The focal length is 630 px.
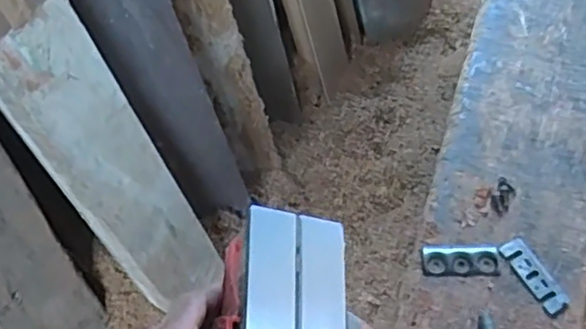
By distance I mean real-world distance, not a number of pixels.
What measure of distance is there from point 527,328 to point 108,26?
60.7cm

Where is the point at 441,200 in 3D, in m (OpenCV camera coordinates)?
(0.166, 0.040, 0.697)

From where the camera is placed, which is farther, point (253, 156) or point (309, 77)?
point (309, 77)

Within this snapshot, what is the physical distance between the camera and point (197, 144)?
0.980 meters

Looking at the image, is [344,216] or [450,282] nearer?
[450,282]

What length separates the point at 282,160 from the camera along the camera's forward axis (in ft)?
3.990

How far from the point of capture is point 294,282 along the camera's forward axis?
0.429 metres

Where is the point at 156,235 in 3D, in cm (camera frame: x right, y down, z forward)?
(-19.6, 10.1, 89.7)

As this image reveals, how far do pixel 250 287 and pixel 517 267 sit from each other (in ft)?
1.159

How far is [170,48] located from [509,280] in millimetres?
534

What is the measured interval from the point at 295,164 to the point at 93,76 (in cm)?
53.8

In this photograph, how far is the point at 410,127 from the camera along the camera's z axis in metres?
1.277

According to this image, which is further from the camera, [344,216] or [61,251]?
[344,216]

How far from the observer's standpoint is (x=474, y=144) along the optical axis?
73.0cm

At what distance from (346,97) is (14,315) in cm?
77.1

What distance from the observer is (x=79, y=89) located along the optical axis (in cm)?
75.1

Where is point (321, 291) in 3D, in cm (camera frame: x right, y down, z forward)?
(2.0, 8.8, 43.5)

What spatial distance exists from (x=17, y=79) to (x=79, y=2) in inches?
5.63

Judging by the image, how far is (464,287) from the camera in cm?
64.6

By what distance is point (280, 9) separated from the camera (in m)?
1.185

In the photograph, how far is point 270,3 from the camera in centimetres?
115.0

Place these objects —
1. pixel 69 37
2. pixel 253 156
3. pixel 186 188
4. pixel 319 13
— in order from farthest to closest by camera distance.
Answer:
1. pixel 319 13
2. pixel 253 156
3. pixel 186 188
4. pixel 69 37

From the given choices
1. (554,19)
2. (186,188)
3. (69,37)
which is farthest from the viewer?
(186,188)
